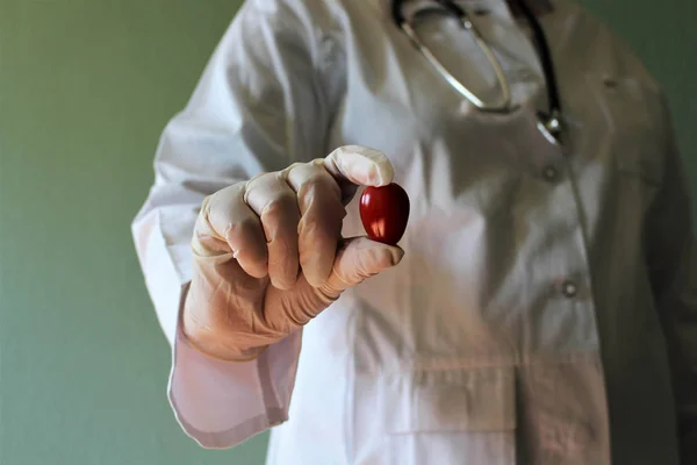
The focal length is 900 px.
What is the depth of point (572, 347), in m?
0.65
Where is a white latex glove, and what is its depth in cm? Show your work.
Position in the image: (280, 252)
Edges: (189, 341), (380, 152)
Size in the image = √((380 - 189)² + (341 - 152)²) = 269 px
True size ≈ 14.0 cm
Depth = focal length × true size / size in the image = 900 × 14.0 / 269 = 46.8 cm
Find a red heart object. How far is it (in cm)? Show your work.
Position in the image: (385, 213)
Edges: (383, 186), (386, 243)
Size in the image = √((386 - 383)² + (243 - 186)²) = 57 px
True size ≈ 2.9 cm
Depth = focal length × true size / size in the image = 900 × 2.9 / 57 = 45.8 cm
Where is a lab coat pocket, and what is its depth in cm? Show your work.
Position in the image: (629, 126)
Edges: (609, 74), (651, 185)
Size in the image = √((651 - 609)² + (185 - 74)²) = 119 px
True size ≈ 9.8 cm
Depth = focal length × true size / size in the image = 900 × 9.8 / 119 = 74.1 cm
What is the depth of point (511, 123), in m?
0.69
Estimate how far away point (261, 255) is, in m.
0.46
